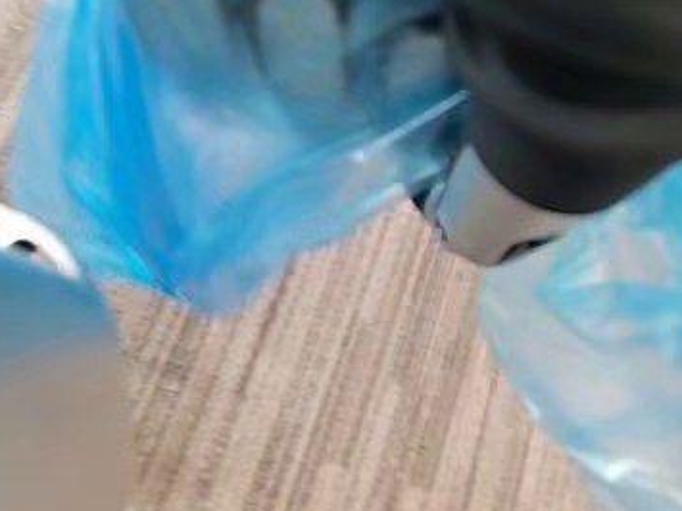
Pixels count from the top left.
As far as I can tell, pixel (548, 504) is 0.704 meters from the camera.
The Euclidean distance from pixel (170, 54) to pixel (511, 216) measures 0.058 meters.
As far as I can tell, pixel (496, 85) is 0.061 meters from the camera.
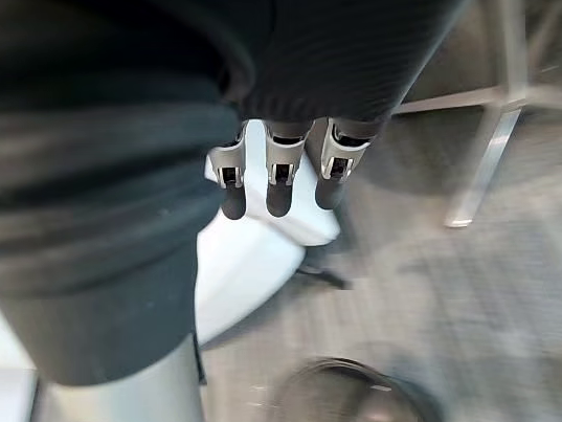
As far as I can tell, pixel (420, 56) is 0.067 meters from the camera.
The Euclidean distance from pixel (169, 354) to pixel (488, 163) measures 0.611 meters.
As far as I can tell, pixel (488, 163) is 0.543 meters from the camera.
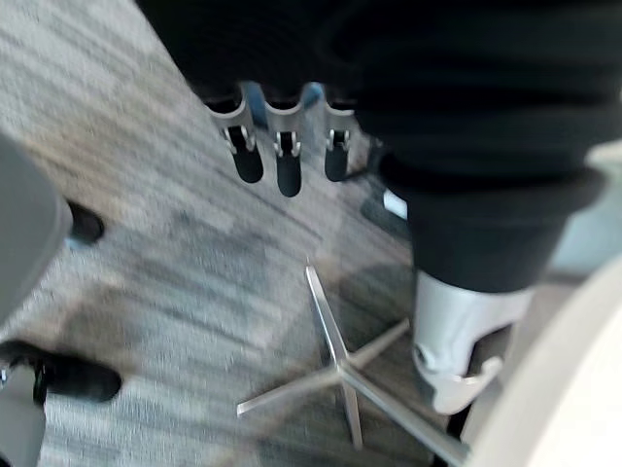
As far as I can tell, pixel (77, 233) is 0.457 meters from the camera.
The Euclidean distance from pixel (283, 137) to pixel (77, 233) measures 0.471 meters.
As far as I can tell, pixel (147, 236) is 0.520 meters from the camera.
